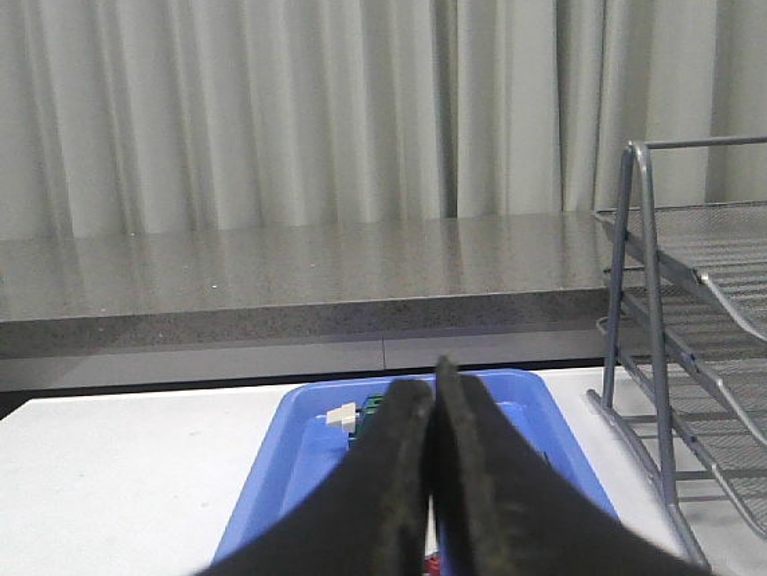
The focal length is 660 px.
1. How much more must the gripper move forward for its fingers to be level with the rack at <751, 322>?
24.6 centimetres
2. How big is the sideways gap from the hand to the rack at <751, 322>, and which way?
18.7 centimetres to the right
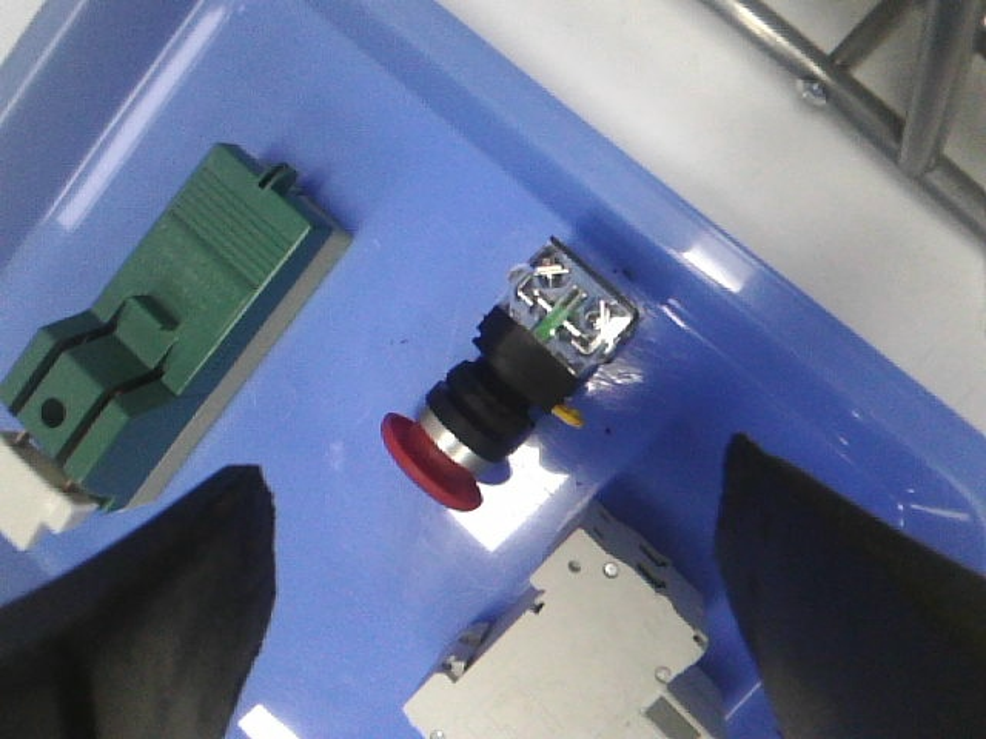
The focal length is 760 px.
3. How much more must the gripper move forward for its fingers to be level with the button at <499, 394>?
8.9 centimetres
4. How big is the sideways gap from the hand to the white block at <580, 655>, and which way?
2.2 centimetres to the right
